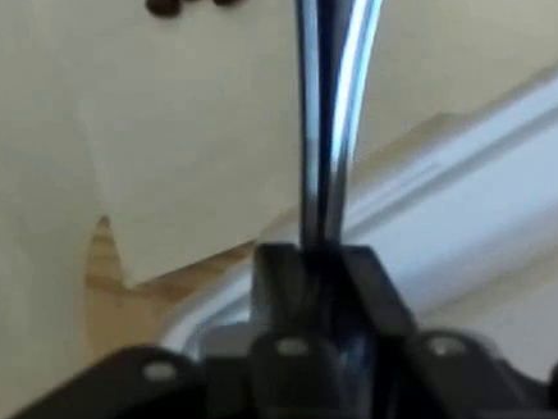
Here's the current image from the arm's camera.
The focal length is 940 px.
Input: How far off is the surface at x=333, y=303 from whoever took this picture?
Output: Depth: 16.6 cm.
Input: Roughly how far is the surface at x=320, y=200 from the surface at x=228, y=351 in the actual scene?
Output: That's roughly 3.8 cm.
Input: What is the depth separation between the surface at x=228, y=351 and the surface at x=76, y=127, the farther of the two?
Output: About 17.9 cm.
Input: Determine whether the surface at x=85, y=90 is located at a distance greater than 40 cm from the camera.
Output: No
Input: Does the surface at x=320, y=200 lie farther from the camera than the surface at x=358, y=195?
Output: No
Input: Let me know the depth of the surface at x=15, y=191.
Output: Estimated at 33.0 cm.
